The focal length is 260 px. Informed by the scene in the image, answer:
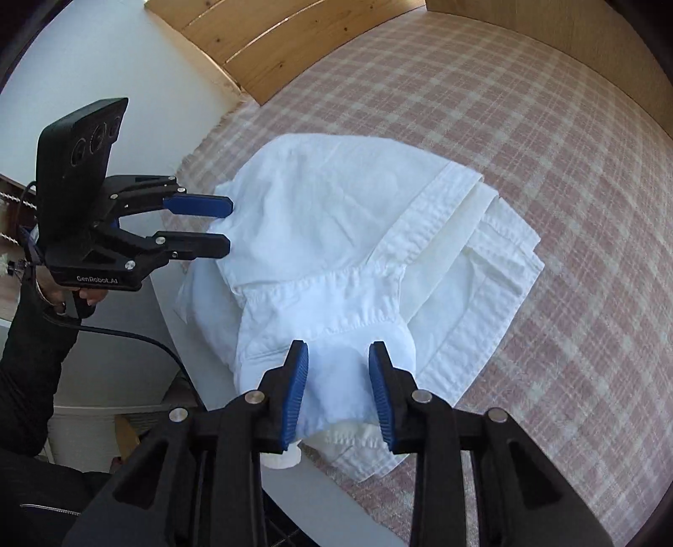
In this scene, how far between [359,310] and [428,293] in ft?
0.15

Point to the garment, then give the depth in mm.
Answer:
(337, 202), 164 mm

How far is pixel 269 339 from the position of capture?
0.14 meters

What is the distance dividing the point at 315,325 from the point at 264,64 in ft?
1.21

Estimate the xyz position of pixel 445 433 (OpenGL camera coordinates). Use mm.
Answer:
(32, -45, -62)

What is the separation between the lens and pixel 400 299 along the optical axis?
0.15 meters

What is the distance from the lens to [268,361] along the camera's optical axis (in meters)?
0.13

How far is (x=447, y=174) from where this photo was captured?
0.493ft

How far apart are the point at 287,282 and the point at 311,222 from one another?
0.142 ft

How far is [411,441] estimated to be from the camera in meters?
0.07

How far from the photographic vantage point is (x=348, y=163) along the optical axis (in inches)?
6.67

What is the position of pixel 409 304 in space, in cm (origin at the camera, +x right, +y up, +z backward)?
(4.3, -1.4, -15.1)

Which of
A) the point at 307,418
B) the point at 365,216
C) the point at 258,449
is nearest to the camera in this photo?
the point at 258,449

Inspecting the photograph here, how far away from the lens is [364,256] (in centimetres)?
14.9

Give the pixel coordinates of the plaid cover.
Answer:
[547,168]

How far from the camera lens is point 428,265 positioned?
0.496ft

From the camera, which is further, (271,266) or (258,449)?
(271,266)

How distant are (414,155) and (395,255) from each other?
7.7 centimetres

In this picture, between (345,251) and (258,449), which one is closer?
(258,449)
